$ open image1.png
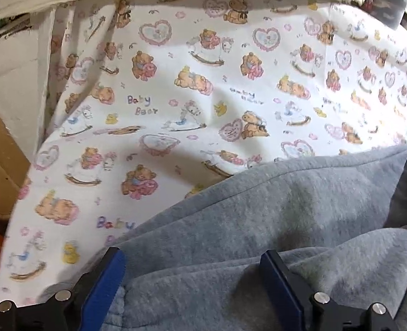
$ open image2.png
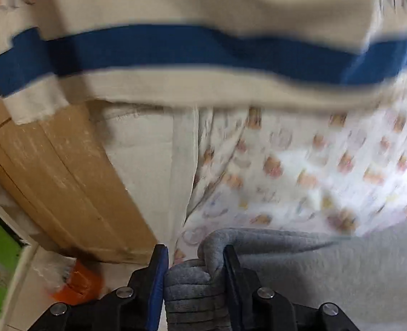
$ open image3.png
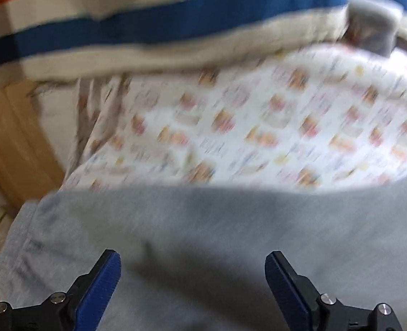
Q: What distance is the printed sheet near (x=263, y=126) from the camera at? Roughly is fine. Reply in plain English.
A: The depth of the printed sheet near (x=263, y=126) is 32 centimeters.
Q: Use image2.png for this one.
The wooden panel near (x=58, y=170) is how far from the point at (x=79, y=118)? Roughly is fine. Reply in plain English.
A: The Euclidean distance from the point at (x=79, y=118) to the wooden panel near (x=58, y=170) measures 27 centimeters.
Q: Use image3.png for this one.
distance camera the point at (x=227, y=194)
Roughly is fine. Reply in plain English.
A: The depth of the point at (x=227, y=194) is 19 centimeters.
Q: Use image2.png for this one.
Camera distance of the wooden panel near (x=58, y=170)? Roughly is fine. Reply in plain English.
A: The distance between the camera and the wooden panel near (x=58, y=170) comes out to 71 centimeters.
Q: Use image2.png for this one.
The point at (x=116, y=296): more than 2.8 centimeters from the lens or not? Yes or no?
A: yes
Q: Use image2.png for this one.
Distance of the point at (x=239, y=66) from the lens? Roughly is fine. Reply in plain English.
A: The range from the camera to the point at (x=239, y=66) is 26 centimeters.
